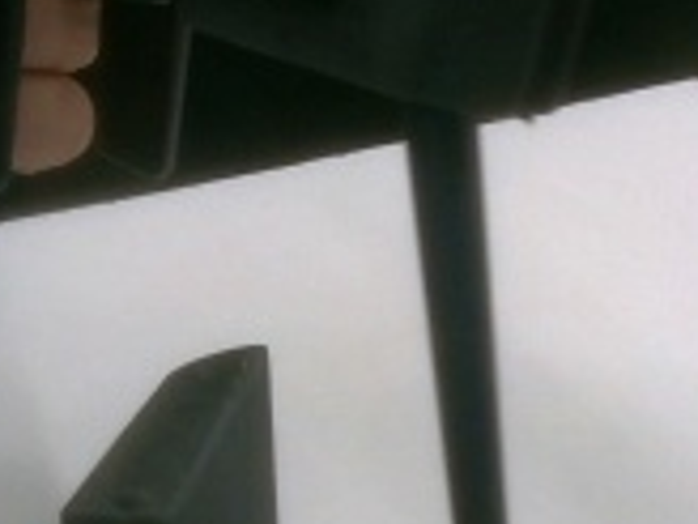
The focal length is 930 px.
Report the depth value at the surface at (87,359).
A: 26.5 inches
B: 51.1 inches
C: 13.7 inches
D: 7.1 inches

C

Report the depth value at the surface at (223,206).
A: 17.7 inches
B: 11.4 inches

A

Report the depth value at the surface at (636,338).
A: 13.3 inches
B: 24.5 inches
C: 83.0 inches
D: 45.1 inches

A

Report the depth value at the surface at (453,44).
A: 1.7 inches
B: 7.4 inches
C: 15.5 inches
D: 3.5 inches

D

Report the depth value at the surface at (53,279).
A: 7.6 inches
B: 15.7 inches

B

